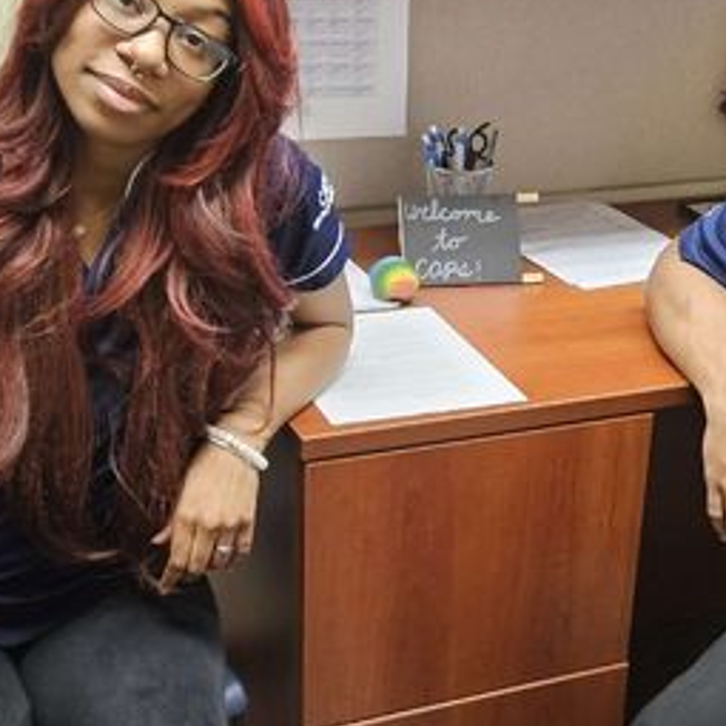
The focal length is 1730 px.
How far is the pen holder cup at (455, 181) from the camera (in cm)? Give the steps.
Opposite edges: (425, 184), (494, 183)
True size: about 8.3 cm
Apparent size = sqrt((494 - 425)^2 + (184 - 183)^2) = 69 px
Distance = focal length * true size / apparent size = 1730 * 8.3 / 69 = 208.1 cm
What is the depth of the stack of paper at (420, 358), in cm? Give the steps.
Opposite edges: (320, 415), (521, 390)
True size: about 20.3 cm
Apparent size = sqrt((521 - 320)^2 + (415 - 390)^2) = 203 px
Distance = focal length * true size / apparent size = 1730 * 20.3 / 203 = 173.0 cm
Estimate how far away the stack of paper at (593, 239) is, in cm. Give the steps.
Opposite edges: (520, 210), (649, 274)
True size: about 17.9 cm
Apparent size = sqrt((649 - 520)^2 + (274 - 210)^2) = 144 px
Distance = focal length * true size / apparent size = 1730 * 17.9 / 144 = 215.0 cm
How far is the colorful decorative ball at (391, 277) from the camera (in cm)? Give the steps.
Opposite edges: (368, 280), (419, 280)
True size: about 5.7 cm
Apparent size = 419 - 368 = 51 px
Distance = focal length * true size / apparent size = 1730 * 5.7 / 51 = 193.4 cm
